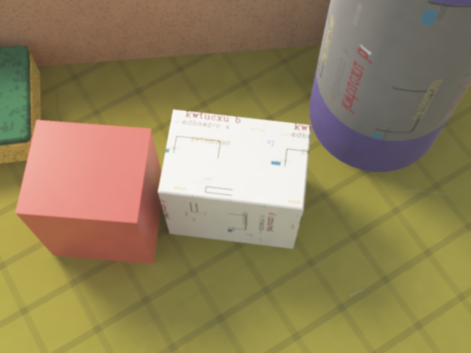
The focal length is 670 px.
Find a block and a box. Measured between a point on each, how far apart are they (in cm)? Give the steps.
Block: at (93, 191), depth ≈ 30.0 cm
Box: at (235, 178), depth ≈ 30.8 cm
Difference in the image plane ≈ 6.4 cm
Depth difference = 30.8 - 30.0 = 0.8 cm
Distance = sqrt(difference in the image plane^2 + depth difference^2) = sqrt(6.4^2 + 0.8^2) = 6.4 cm
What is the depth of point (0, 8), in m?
0.351
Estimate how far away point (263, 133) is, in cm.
31.7
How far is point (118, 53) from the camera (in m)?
0.399
